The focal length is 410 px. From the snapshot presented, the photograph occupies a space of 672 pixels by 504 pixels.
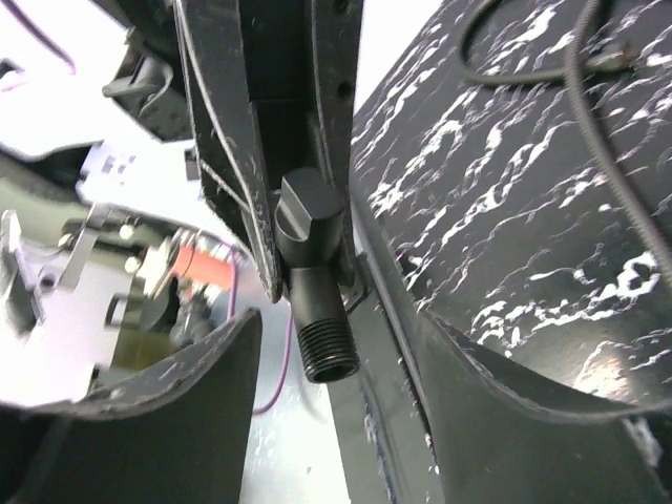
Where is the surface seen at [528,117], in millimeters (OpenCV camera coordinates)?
(194, -144, 421)

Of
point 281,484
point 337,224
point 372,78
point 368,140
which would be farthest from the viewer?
point 372,78

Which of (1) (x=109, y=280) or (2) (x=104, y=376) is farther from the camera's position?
(1) (x=109, y=280)

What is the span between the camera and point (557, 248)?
1.138 ft

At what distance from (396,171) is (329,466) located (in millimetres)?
384

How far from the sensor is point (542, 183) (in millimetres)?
381

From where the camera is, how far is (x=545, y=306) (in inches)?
13.25

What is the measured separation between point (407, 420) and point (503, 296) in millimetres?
153

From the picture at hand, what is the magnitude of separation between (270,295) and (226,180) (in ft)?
0.201

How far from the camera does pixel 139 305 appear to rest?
206.4 centimetres

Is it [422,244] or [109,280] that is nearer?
[422,244]

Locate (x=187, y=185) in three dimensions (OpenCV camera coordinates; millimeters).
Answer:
(-181, -84, 485)

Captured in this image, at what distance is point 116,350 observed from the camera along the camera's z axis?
2099mm

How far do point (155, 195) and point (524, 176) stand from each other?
1.316ft

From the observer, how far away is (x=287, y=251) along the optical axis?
153 millimetres

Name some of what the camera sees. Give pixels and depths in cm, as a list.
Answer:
- hex collar (303, 214): 13.9 cm

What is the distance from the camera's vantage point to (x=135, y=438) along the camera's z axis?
0.057m

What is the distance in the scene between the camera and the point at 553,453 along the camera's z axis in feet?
0.172
